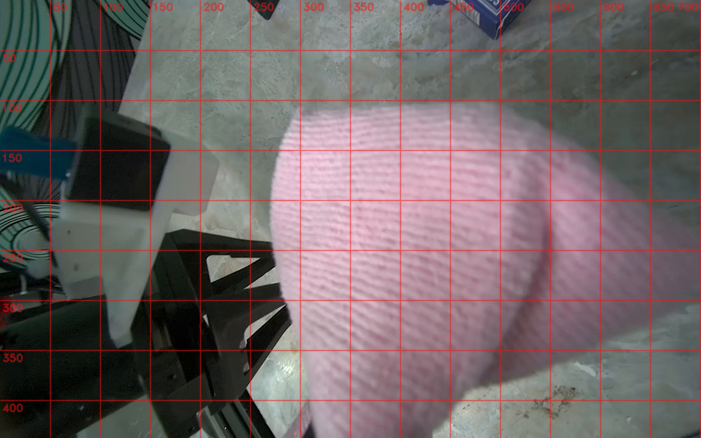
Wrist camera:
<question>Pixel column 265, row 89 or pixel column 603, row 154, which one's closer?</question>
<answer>Out of pixel column 603, row 154 and pixel column 265, row 89, closest to the camera is pixel column 603, row 154.</answer>
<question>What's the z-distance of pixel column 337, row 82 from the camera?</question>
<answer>From the lens, pixel column 337, row 82 is about 0.214 metres away.</answer>
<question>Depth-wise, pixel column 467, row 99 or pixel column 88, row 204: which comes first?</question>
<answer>The nearer to the camera, of pixel column 467, row 99 and pixel column 88, row 204, is pixel column 88, row 204.</answer>
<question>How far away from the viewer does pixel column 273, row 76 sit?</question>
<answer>Pixel column 273, row 76 sits 0.248 metres from the camera.</answer>
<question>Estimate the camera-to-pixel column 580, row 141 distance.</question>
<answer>Measured from the camera, pixel column 580, row 141 is 0.148 metres away.</answer>
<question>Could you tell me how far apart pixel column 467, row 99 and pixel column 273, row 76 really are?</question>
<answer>A straight line from pixel column 467, row 99 to pixel column 273, row 76 would be 0.186 metres long.</answer>
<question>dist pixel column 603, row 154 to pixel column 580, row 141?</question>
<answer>The segment joining pixel column 603, row 154 and pixel column 580, row 141 has a length of 0.014 metres.</answer>
